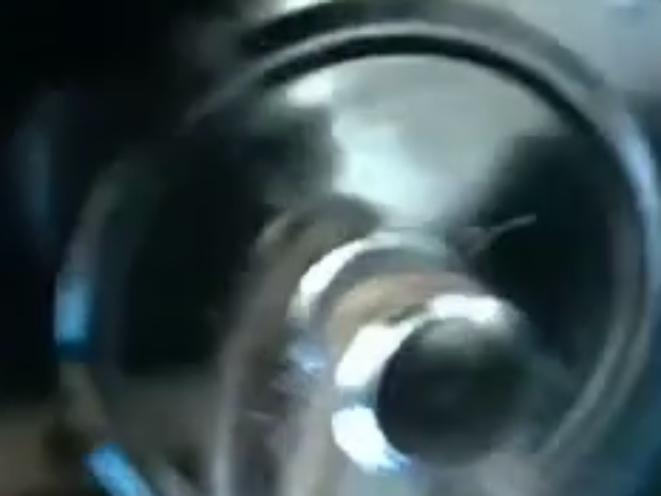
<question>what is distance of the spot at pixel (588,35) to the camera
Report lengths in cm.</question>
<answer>7.6cm</answer>
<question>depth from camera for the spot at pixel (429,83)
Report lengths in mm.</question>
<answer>74mm</answer>
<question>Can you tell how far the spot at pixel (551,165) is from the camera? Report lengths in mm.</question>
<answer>79mm</answer>
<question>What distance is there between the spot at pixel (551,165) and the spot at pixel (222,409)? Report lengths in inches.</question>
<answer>1.3in</answer>
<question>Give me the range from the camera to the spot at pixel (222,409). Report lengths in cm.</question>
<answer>7.6cm</answer>
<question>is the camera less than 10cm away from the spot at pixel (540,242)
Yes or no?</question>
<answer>yes</answer>
